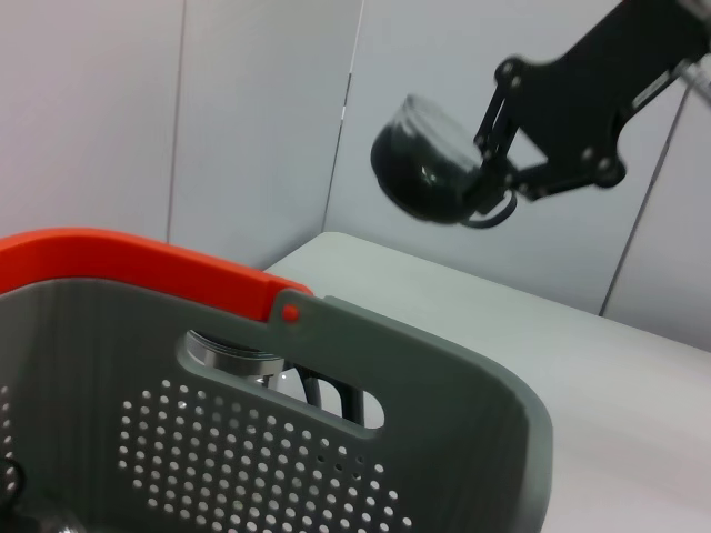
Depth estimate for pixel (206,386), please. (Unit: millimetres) 356 millimetres
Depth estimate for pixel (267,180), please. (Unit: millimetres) 733 millimetres
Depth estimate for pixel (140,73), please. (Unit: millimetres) 471 millimetres
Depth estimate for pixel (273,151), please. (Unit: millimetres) 724 millimetres
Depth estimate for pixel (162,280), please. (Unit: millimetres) 342 millimetres
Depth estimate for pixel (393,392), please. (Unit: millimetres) 319 millimetres
